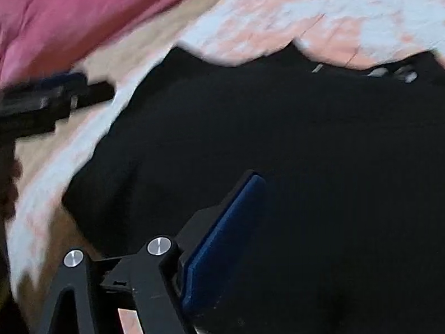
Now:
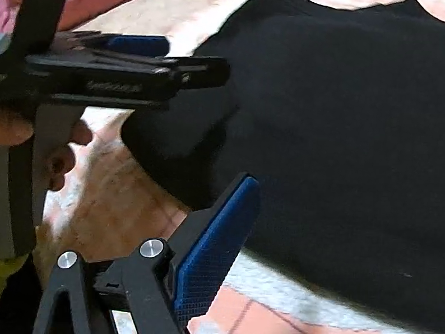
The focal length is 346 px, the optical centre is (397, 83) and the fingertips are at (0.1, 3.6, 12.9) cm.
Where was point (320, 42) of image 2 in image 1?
[213, 102]
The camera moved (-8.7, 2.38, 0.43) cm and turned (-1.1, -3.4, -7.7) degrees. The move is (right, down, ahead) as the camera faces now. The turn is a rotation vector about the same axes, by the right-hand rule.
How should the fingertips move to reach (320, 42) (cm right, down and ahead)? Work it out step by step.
In image 1: (213, 102)
Lens distortion: too large to triangulate
Depth by eye ≈ 27.0 cm
Right of the camera = (x − centre x) × depth ÷ focal length = (320 − 397) × 27.0 ÷ 346 = -6.0 cm
Down from the camera = (y − centre y) × depth ÷ focal length = (42 − 83) × 27.0 ÷ 346 = -3.2 cm
Offset = (right, down, depth) − fingertips = (-6.0, -3.2, 27.0) − (0.1, 3.6, 12.9) = (-6.1, -6.8, 14.1) cm
Between the fingers? no
